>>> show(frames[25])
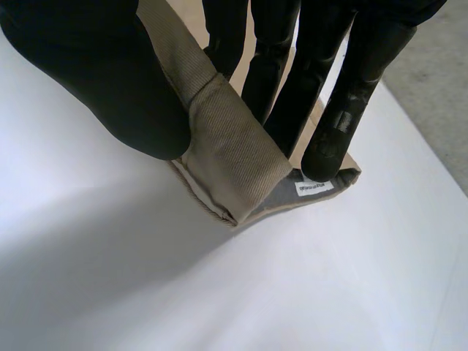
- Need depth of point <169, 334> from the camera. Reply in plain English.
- From where the picture was taken, point <169, 334> is about 7.9 inches away.
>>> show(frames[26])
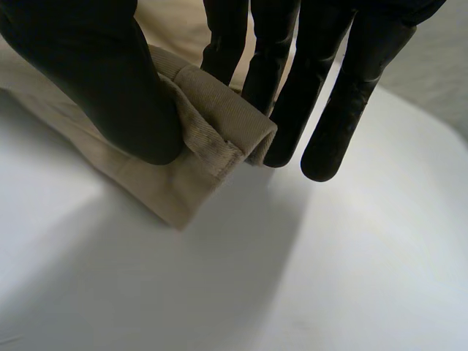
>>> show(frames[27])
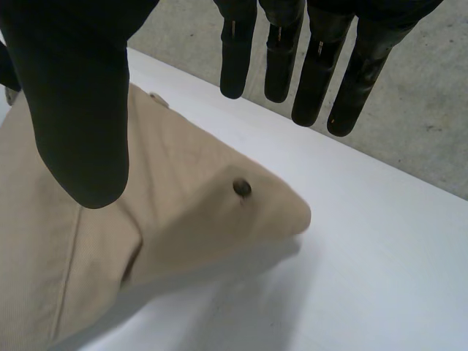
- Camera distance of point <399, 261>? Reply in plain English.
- The range from the camera to point <399, 261> is 13.4 inches.
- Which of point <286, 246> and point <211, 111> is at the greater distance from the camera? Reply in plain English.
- Measured from the camera, the farther of point <286, 246> and point <211, 111> is point <211, 111>.
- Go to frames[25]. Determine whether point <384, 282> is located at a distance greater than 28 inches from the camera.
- no
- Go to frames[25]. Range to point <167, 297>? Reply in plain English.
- From the lens, point <167, 297> is about 8.4 inches away.
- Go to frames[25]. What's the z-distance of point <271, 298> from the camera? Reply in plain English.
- Measured from the camera, point <271, 298> is 10.2 inches away.
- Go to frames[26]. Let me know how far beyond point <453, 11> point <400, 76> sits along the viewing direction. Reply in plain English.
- Relative to the camera, point <400, 76> is deeper than point <453, 11> by 3.2 inches.
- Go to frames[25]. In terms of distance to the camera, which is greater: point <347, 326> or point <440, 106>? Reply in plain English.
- Of point <347, 326> and point <440, 106>, the more remote from the camera is point <440, 106>.
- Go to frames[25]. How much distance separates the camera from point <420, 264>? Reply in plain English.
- The range from the camera to point <420, 264> is 16.7 inches.
